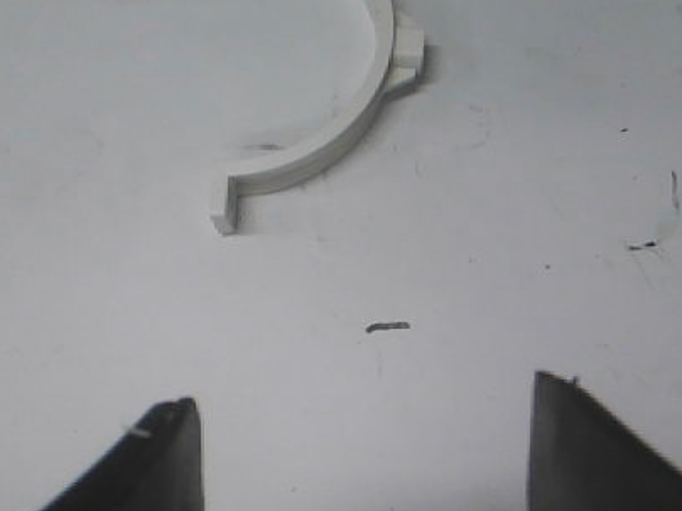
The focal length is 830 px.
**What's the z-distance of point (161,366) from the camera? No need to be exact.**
Estimated at 0.30 metres.

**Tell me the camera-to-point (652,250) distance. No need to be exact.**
It's 0.30 metres away.

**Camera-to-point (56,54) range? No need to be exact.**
Looks like 0.34 metres.

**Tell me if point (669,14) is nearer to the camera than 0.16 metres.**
No

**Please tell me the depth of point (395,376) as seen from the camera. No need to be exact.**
Roughly 0.29 metres.

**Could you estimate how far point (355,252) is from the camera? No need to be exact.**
It's about 0.31 metres away.

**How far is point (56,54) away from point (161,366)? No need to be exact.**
Roughly 0.14 metres.

